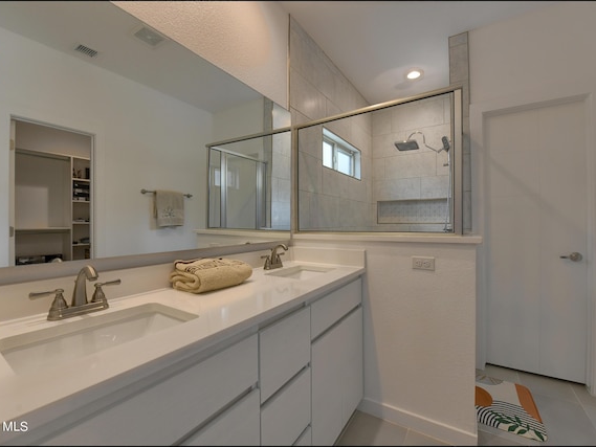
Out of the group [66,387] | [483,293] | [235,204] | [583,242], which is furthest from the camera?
[235,204]

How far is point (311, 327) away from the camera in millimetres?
1026

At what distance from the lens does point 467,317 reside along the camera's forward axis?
1157mm

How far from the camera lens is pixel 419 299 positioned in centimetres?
130

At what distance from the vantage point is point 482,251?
3.20 ft

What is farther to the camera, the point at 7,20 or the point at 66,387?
the point at 7,20

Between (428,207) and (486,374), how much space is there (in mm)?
1219

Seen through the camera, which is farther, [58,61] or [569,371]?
[58,61]

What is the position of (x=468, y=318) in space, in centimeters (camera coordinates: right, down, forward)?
(71, 40, 115)

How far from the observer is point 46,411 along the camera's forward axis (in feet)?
1.17

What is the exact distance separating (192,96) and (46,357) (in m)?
1.00

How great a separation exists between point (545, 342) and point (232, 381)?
2.58 feet

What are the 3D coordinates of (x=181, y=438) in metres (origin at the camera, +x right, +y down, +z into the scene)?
(-0.24, 0.44, 0.55)

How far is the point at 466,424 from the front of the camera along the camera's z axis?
111cm

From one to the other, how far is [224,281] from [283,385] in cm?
42

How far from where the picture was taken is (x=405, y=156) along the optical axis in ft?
6.67

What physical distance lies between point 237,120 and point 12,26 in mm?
815

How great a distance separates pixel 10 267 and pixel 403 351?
1528 millimetres

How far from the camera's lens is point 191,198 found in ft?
3.73

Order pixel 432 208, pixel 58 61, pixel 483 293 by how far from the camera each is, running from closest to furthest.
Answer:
1. pixel 58 61
2. pixel 483 293
3. pixel 432 208

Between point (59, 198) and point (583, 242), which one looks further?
point (59, 198)

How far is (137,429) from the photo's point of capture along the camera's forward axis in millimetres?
478

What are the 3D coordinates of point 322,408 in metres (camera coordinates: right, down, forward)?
(0.09, 0.72, 1.05)
